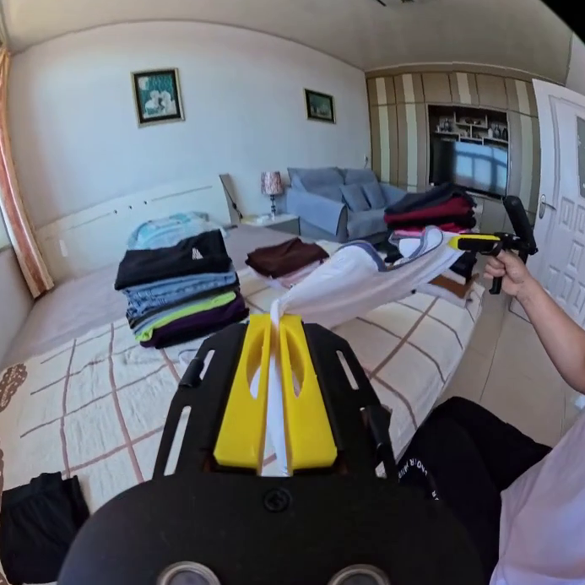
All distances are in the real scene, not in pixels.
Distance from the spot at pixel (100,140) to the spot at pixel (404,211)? around 99.5 in
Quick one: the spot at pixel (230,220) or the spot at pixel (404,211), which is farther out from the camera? the spot at pixel (230,220)
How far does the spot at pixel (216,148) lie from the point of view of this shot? around 88.8 in
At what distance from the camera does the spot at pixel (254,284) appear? around 43.4 in
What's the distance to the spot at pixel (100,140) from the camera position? around 58.0 in
